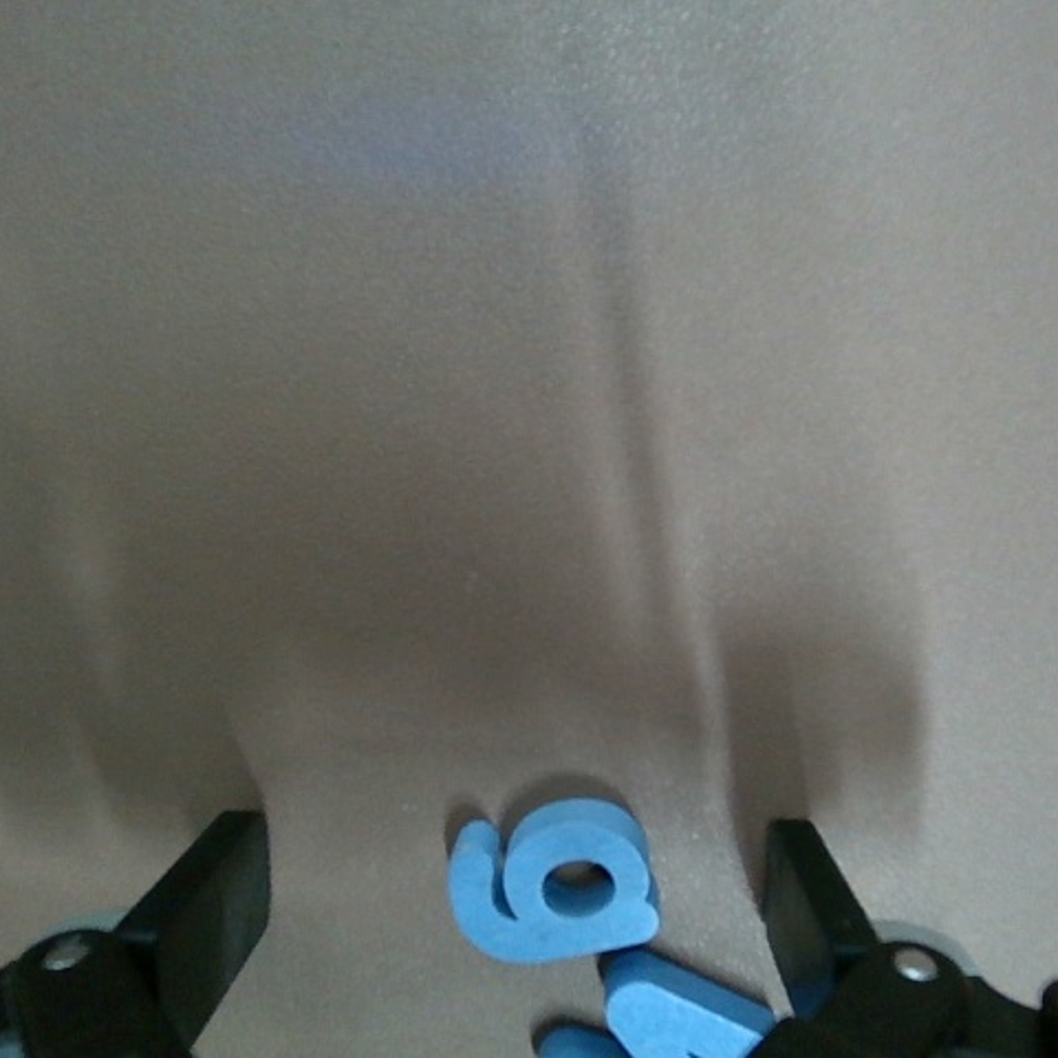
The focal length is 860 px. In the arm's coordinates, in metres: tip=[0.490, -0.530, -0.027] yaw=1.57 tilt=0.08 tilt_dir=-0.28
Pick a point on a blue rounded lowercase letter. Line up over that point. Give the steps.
Blue rounded lowercase letter: at (556, 882)
Going straight down, the gripper lands at: (519, 861)
Offset right in the picture ≈ 0.008 m
Offset up in the picture ≈ 0.007 m, after correcting for the viewing angle (in raw pixels, the point is below the landing spot)
Picture right, in the arm's axes = (cos(yaw), sin(yaw)) = (cos(1.57), sin(1.57)) = (0.001, 1.000)
Picture up, in the arm's axes = (-sin(yaw), cos(yaw)) = (-1.000, 0.001)
Move = offset right × picture right + offset up × picture up = 0.008 × (0.001, 1.000) + 0.007 × (-1.000, 0.001) = (-0.007, 0.008) m
New position = tip + move = (0.490, -0.530) + (-0.007, 0.008) = (0.483, -0.522) m
Length of the move = √((-0.007)² + 0.008²) = 0.011 m
Already lined up (within 0.02 m)? 0.011 < 0.02, so yes
